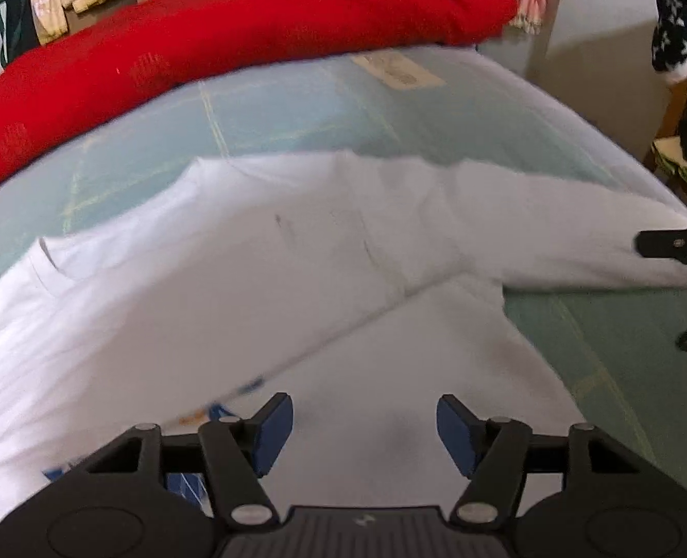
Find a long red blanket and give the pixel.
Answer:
(225,31)

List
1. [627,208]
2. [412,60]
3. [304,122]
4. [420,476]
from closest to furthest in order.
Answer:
[420,476] → [627,208] → [304,122] → [412,60]

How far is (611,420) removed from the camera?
0.570 ft

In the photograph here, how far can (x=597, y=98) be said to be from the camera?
1.200 metres

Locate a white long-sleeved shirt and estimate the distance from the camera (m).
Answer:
(245,284), 0.228 m

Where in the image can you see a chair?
(673,111)

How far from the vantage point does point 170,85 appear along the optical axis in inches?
17.16

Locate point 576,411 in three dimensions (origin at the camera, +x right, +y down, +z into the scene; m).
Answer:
(0.126, 0.070, 0.172)

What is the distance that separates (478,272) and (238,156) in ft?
0.774

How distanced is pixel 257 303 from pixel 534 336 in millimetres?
166

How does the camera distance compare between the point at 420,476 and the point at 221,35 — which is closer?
the point at 420,476

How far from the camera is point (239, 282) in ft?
0.751

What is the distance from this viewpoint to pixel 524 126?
15.08 inches

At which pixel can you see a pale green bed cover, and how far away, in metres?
(285, 113), 0.384 metres

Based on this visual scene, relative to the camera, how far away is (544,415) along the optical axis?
0.564ft

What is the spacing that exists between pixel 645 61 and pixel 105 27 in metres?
1.601

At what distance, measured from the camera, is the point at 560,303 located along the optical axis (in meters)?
0.226

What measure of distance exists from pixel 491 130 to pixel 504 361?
0.281m

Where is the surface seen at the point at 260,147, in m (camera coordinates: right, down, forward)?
(-0.079, -0.123, 0.341)

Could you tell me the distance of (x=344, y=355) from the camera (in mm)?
196

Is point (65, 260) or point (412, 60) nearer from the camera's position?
point (65, 260)
